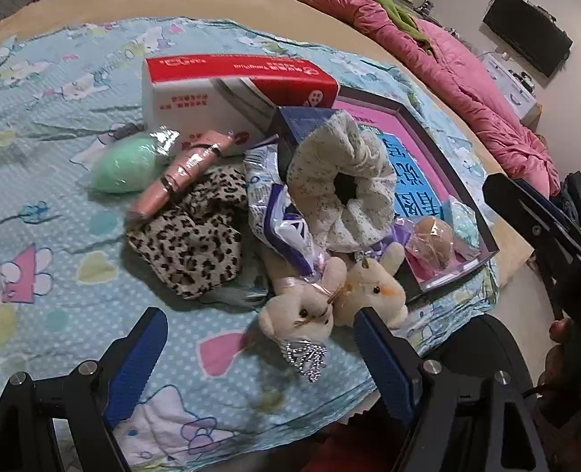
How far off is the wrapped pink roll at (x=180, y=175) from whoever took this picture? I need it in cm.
about 16.8 cm
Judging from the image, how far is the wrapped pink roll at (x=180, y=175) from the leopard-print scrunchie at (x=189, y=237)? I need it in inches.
about 1.7 in
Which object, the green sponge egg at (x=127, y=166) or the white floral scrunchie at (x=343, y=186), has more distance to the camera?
the white floral scrunchie
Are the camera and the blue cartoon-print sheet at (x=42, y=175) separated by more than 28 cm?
no
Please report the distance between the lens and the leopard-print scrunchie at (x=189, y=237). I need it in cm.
about 16.2 cm
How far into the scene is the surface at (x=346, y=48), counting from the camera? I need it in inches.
about 24.2 in
